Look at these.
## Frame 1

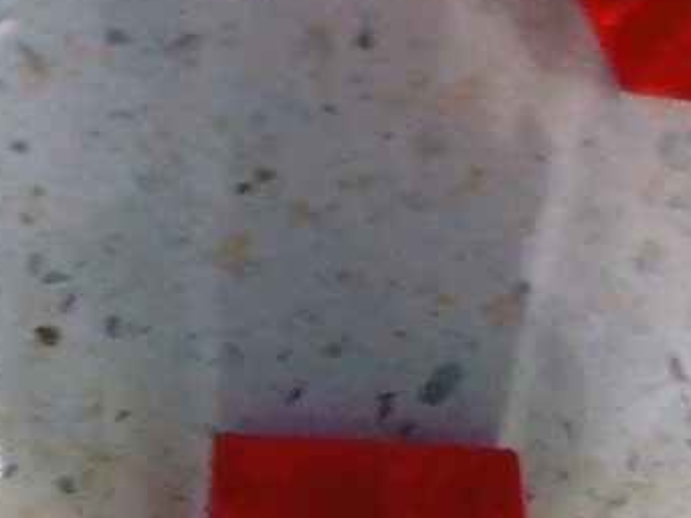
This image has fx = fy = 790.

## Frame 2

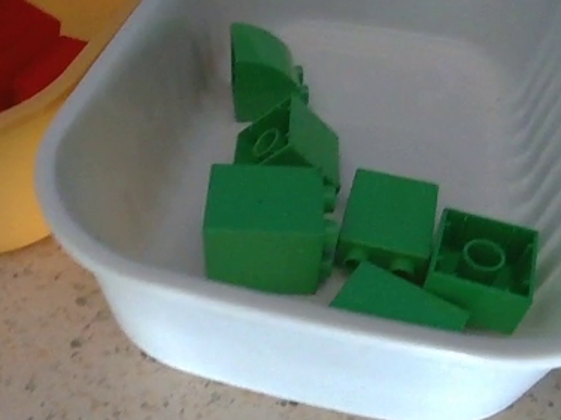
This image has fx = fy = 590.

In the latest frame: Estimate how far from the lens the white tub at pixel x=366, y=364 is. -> Its depth is about 13.4 cm.
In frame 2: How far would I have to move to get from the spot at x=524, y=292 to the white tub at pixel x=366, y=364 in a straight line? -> They're about 7.4 cm apart.
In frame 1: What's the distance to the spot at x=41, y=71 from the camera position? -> It's 7.2 cm away.
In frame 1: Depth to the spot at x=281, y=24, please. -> 7.3 cm, roughly.
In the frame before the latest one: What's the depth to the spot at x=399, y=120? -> 7.6 cm, roughly.
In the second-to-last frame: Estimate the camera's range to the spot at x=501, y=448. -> The depth is 8.7 cm.
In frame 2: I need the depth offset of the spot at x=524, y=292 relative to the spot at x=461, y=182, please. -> Roughly -6.6 cm.
